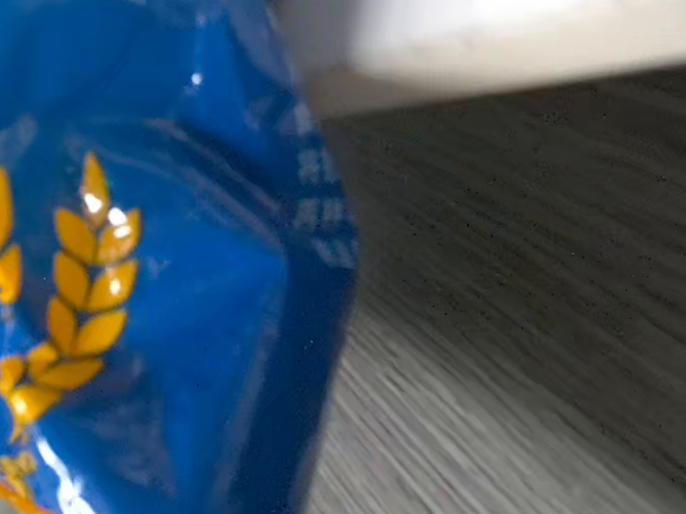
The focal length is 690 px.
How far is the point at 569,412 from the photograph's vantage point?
0.13 meters

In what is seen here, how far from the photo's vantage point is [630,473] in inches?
4.73

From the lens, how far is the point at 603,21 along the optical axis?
0.184 feet

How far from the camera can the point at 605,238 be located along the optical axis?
126mm

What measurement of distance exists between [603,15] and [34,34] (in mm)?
46

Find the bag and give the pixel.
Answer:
(86, 71)

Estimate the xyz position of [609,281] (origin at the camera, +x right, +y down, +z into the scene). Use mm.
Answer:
(42, 3, 125)

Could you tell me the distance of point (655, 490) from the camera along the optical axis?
4.63 inches

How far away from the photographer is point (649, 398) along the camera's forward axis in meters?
0.12

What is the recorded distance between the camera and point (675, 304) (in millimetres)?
118

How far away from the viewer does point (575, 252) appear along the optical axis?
0.13 meters

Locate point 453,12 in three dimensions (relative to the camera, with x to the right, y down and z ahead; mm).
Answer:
(10, -22, 66)
